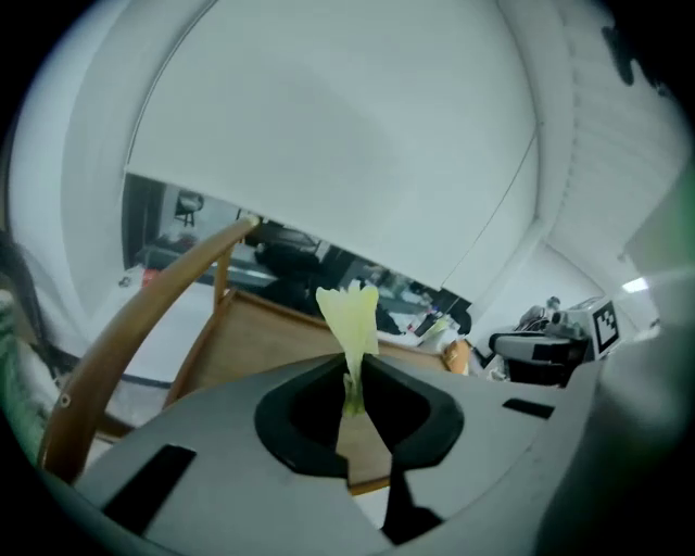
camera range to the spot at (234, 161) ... 30.6 centimeters
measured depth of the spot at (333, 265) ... 84.4 centimeters
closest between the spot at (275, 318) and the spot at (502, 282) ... the spot at (275, 318)
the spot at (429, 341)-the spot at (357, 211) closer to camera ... the spot at (357, 211)
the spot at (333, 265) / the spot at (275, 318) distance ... 57.6 centimeters
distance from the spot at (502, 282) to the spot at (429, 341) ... 221.8 centimeters
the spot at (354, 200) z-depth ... 51.1 centimeters
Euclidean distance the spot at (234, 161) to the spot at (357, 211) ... 39.6 centimeters
